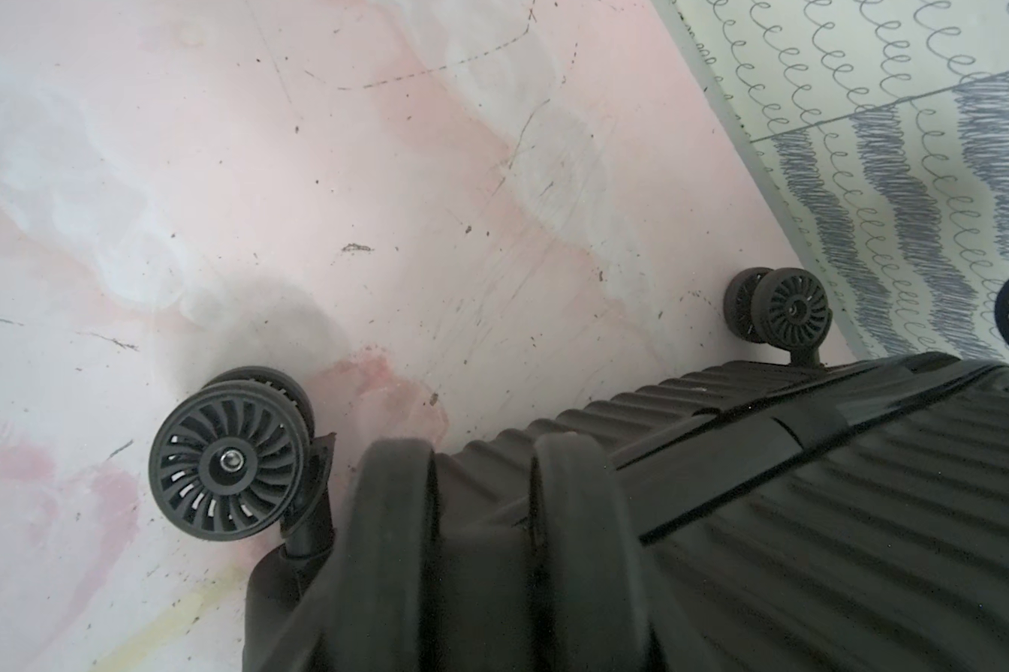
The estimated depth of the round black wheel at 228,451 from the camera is 17.4 cm.
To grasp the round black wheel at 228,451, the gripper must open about 4.9 cm.
